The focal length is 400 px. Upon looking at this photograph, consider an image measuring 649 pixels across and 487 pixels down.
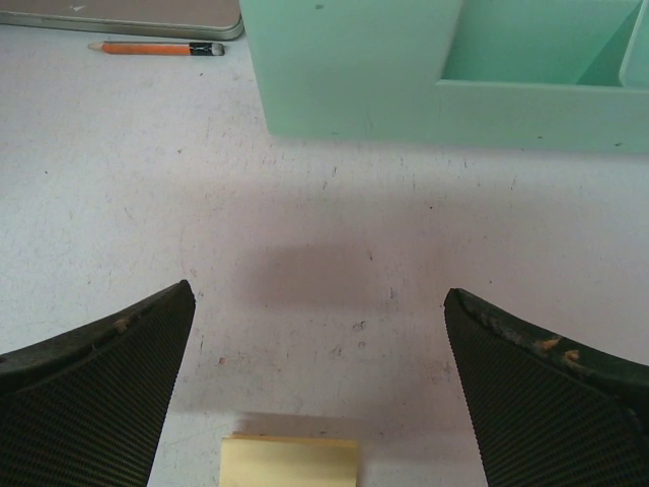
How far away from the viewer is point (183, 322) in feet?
0.460

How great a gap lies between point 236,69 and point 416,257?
158mm

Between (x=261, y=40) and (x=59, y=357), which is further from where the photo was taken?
(x=261, y=40)

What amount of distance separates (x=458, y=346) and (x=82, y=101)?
24.4 centimetres

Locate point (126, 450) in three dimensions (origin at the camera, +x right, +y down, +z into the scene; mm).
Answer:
(-52, 53, 104)

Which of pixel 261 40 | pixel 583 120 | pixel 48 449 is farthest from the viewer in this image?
pixel 583 120

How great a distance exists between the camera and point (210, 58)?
0.248 m

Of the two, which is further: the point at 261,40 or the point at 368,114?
the point at 368,114

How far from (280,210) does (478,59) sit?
120 mm

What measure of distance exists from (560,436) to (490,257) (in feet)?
0.415

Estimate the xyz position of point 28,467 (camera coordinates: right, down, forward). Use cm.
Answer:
(-5.2, 3.9, 7.0)

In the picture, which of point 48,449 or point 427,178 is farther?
point 427,178

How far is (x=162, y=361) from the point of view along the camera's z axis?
12.5cm

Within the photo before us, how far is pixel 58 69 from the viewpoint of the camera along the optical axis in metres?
0.245

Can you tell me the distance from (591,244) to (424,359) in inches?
4.09

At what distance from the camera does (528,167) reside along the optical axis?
213 millimetres

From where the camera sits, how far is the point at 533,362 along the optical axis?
0.083 meters

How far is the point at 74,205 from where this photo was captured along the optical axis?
207 mm

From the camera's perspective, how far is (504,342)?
0.311 feet

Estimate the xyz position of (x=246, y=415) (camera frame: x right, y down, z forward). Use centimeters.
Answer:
(-3.2, 7.0, 16.6)

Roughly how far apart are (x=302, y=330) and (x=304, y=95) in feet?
0.357

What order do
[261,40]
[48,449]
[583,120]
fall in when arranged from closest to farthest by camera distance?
[48,449] → [261,40] → [583,120]

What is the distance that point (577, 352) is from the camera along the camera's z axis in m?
0.079
